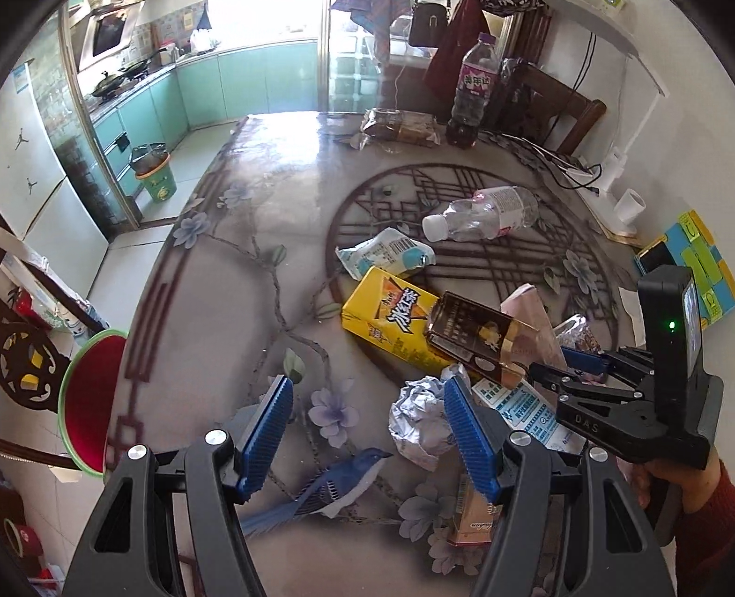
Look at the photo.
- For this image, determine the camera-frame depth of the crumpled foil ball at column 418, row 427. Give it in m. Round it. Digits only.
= 0.19
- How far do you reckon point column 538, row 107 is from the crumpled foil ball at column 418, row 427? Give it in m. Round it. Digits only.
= 1.00
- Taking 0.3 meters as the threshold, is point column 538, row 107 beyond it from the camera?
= Yes
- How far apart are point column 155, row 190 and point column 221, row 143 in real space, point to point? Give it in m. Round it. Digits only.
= 0.76
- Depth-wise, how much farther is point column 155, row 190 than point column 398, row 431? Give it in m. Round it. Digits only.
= 1.19
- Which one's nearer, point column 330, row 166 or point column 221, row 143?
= point column 330, row 166
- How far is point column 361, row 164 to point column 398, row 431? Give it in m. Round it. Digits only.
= 0.40
